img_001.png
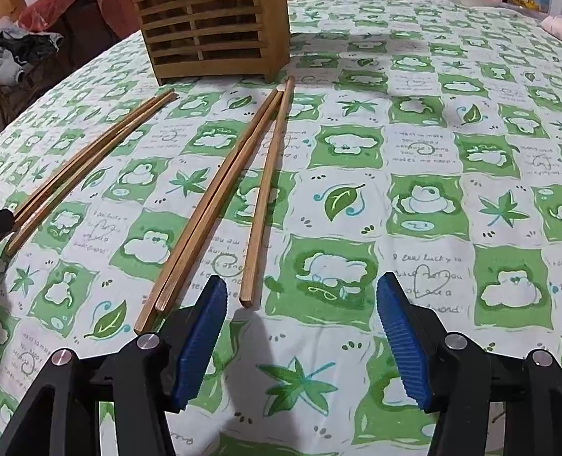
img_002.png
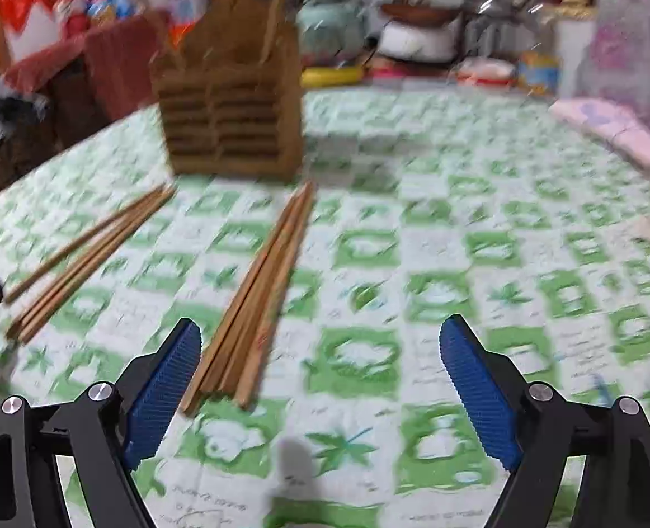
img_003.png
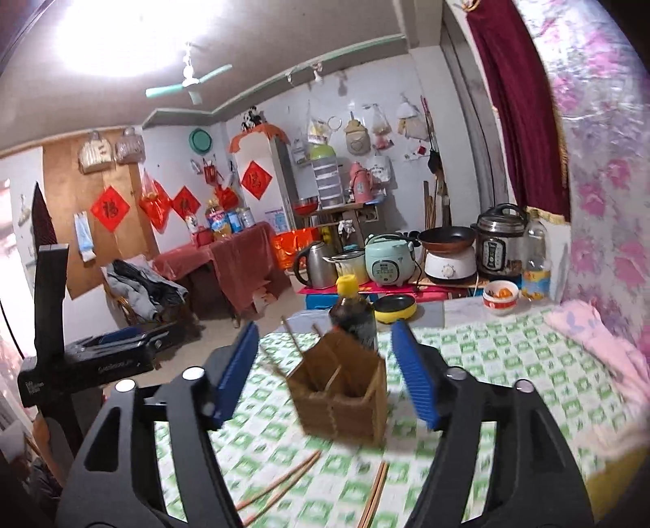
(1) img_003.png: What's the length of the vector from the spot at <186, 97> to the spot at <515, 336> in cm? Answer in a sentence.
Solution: The 3D distance between the spot at <186, 97> and the spot at <515, 336> comes to 292.9 cm.
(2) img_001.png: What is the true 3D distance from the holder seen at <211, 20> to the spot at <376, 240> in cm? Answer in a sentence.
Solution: distance from the holder seen at <211, 20> to the spot at <376, 240> is roughly 24.2 cm
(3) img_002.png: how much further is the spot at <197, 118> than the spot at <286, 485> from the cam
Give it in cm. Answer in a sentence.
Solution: The spot at <197, 118> is farther from the camera than the spot at <286, 485> by 18.2 cm.
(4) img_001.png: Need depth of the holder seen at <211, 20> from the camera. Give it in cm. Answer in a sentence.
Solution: The distance from the camera to the holder seen at <211, 20> is 23.4 cm.
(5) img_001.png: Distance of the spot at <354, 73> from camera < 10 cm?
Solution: no
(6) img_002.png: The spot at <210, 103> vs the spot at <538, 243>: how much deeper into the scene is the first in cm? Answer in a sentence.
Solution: The offset in depth of the spot at <210, 103> relative to the spot at <538, 243> is 5.5 cm.
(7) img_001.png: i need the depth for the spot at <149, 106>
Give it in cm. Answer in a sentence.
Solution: The scene depth at the spot at <149, 106> is 26.7 cm.
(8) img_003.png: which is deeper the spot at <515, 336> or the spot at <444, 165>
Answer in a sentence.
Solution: When the spot at <515, 336> and the spot at <444, 165> are compared by camera distance, the farther is the spot at <444, 165>.
